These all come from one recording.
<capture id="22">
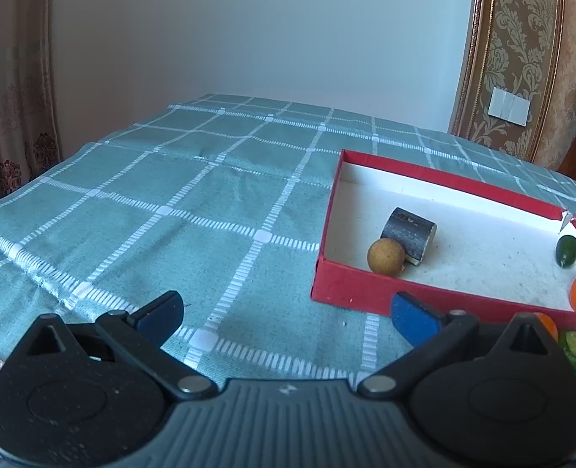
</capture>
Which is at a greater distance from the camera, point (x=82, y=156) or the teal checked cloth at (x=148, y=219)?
point (x=82, y=156)
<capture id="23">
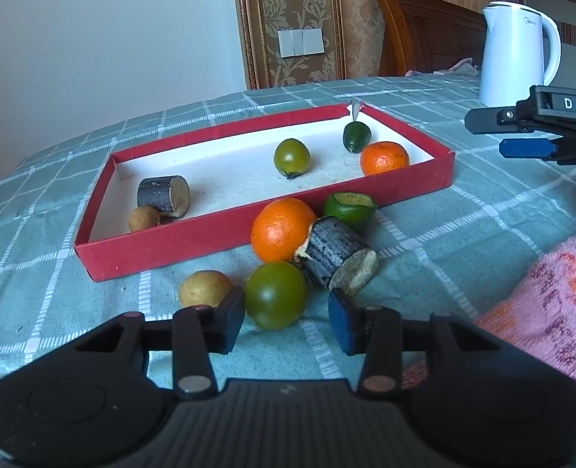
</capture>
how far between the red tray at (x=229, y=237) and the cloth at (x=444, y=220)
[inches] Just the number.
6.4
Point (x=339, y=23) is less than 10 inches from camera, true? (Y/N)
N
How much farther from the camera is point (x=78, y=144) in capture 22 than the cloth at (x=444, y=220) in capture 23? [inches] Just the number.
23.6
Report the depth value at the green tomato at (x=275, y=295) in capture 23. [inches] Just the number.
5.7
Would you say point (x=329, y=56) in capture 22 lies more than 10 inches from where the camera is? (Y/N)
Y
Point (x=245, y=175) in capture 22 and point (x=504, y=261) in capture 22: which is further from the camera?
point (x=245, y=175) in capture 22
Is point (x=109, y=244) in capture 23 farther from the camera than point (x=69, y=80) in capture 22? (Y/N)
N
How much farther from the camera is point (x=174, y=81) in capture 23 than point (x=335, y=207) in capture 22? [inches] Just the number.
19.5
